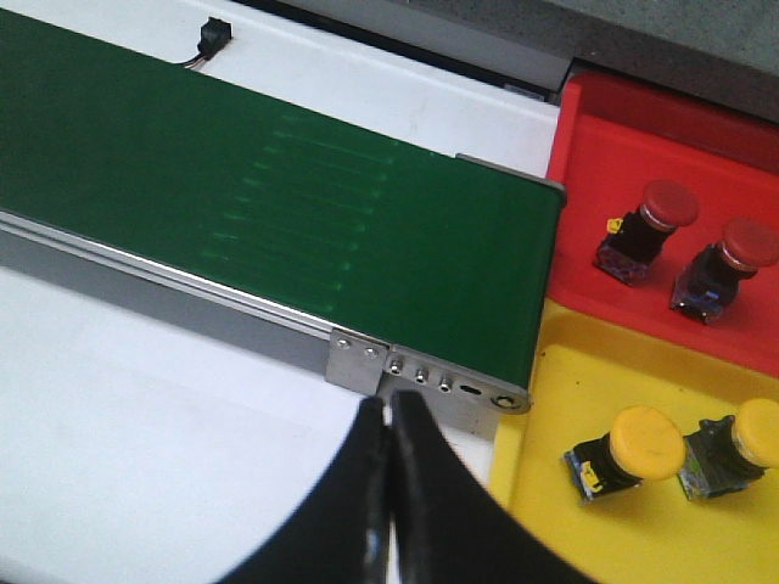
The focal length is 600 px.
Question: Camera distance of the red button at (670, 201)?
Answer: 39.0 cm

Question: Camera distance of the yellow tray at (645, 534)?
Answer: 34.8 cm

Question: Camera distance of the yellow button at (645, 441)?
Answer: 29.8 cm

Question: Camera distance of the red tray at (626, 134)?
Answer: 53.6 cm

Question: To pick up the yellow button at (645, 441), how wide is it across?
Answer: 3.6 cm

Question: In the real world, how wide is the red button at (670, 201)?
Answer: 3.4 cm

